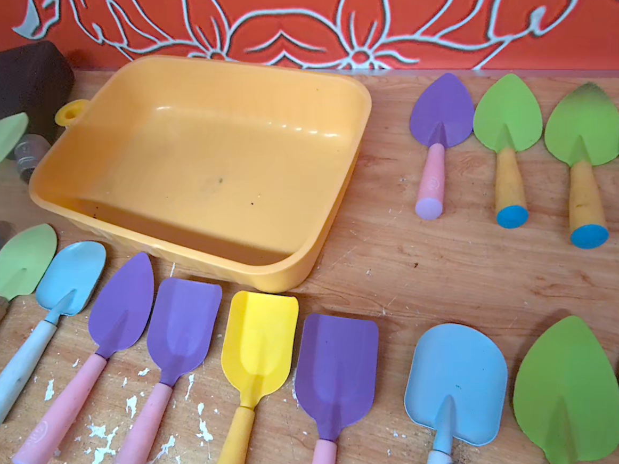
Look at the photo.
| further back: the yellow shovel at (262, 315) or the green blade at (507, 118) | The green blade |
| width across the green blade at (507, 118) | 8.1cm |
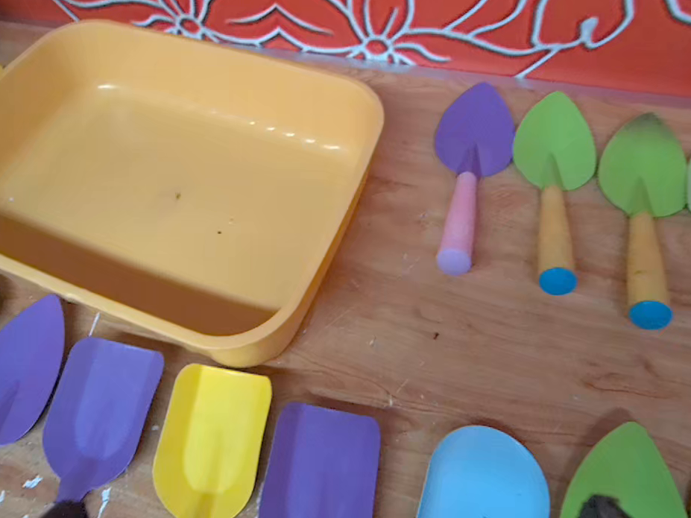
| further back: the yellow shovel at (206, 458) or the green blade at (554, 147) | The green blade |
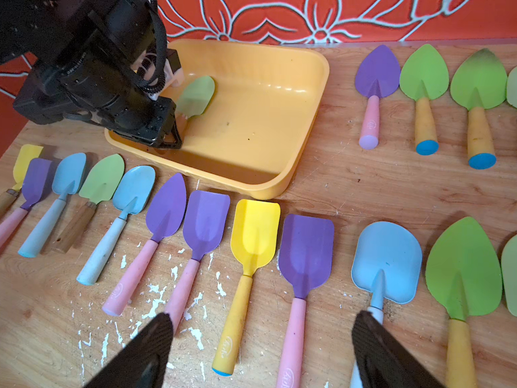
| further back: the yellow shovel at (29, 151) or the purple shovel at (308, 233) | The yellow shovel |
